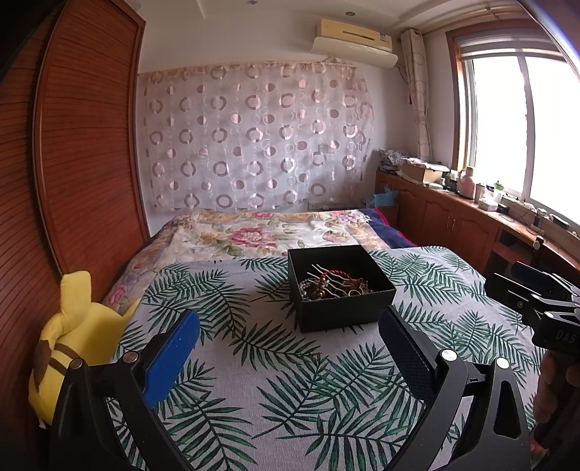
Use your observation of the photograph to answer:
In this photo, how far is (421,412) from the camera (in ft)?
0.503

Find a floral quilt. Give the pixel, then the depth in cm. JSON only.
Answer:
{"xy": [253, 232], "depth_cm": 126.5}

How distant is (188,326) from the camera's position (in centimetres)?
9.7

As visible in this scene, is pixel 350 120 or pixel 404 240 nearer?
pixel 404 240

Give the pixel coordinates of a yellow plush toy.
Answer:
(73, 341)

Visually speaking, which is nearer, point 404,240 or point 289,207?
point 404,240

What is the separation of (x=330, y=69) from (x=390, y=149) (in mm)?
1067

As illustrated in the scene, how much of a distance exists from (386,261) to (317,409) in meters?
0.332

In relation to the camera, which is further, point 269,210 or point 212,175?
point 269,210

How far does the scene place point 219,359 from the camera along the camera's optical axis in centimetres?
23.0

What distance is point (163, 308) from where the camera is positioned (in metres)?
0.299

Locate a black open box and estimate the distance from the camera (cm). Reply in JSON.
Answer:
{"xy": [340, 308], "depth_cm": 25.8}

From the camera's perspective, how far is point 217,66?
147.1cm

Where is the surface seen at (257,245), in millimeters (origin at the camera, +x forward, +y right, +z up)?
(1093, -156, 8)

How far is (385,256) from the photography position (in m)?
0.447

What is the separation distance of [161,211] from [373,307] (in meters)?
2.257

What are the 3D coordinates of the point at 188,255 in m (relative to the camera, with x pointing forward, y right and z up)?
(0.937, -0.457, -0.040)

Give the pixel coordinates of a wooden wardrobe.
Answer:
(73, 163)

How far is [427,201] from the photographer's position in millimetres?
1485

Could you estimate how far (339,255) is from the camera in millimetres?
363

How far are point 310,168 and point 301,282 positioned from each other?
1901 mm

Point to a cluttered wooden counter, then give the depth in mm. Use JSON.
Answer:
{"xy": [471, 202], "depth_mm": 1150}
